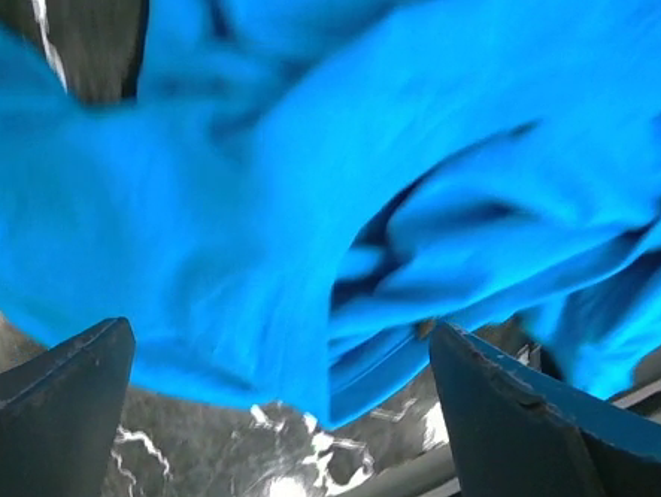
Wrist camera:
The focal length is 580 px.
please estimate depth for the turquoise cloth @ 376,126 Close to 7.3 in.
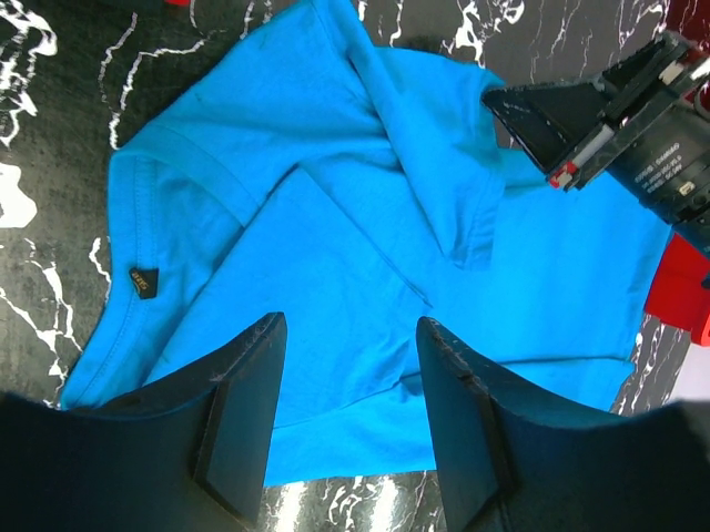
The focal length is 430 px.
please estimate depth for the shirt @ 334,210 Close to 11.4 in.
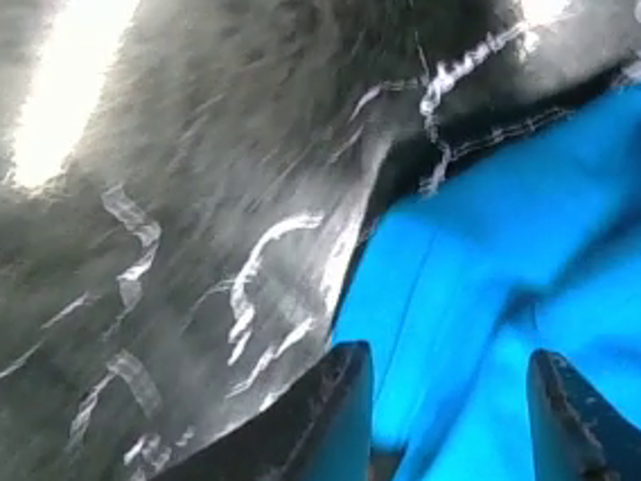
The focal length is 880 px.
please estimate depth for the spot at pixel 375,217 Close to 7.0 in.
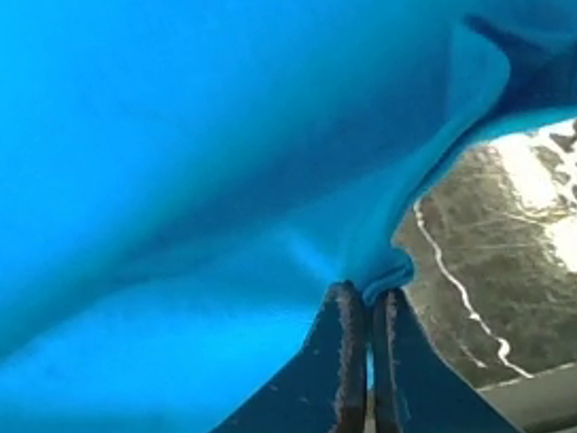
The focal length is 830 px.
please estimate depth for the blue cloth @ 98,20 Close to 11.9 in.
